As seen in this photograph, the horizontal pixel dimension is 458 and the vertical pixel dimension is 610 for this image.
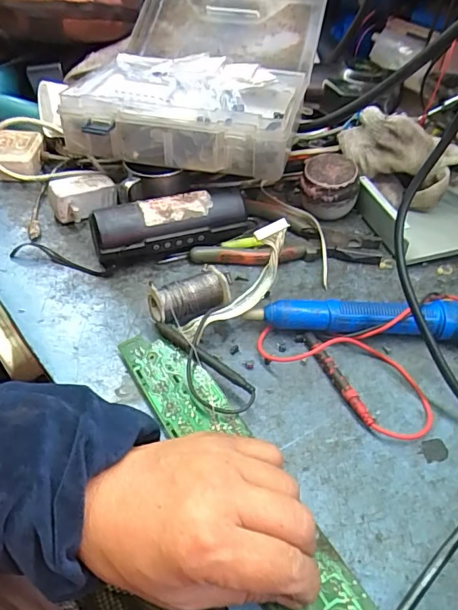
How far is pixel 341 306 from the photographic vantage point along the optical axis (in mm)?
419

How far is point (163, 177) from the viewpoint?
1.622ft

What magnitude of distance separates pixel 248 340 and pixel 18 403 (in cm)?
19.9

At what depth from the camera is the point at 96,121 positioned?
0.48 meters

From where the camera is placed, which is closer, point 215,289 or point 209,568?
point 209,568

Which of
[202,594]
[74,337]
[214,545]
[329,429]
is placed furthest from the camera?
[74,337]

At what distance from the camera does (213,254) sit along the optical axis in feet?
1.61

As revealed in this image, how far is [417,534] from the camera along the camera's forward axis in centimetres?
31.3

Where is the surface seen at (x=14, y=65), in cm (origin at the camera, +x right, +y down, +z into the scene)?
(-28.2, -31.4, 64.5)

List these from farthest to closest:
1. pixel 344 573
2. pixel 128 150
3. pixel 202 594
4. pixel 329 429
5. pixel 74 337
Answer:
pixel 128 150, pixel 74 337, pixel 329 429, pixel 344 573, pixel 202 594

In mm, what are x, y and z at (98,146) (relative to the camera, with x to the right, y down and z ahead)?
(-132, -160, 496)

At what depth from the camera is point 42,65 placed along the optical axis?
24.43 inches

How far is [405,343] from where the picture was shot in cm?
43.2

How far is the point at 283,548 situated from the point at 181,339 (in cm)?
19.3

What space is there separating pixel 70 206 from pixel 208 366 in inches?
9.54

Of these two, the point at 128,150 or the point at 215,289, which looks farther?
the point at 128,150

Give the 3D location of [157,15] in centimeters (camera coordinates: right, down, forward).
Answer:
(-9.2, -37.0, 63.0)

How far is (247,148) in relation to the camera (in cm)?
46.9

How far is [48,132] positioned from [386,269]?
0.42m

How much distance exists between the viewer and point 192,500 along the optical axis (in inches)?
9.18

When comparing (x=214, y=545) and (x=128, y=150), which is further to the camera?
(x=128, y=150)

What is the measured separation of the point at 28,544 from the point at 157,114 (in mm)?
381

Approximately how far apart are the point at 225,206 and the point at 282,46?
25.3 cm
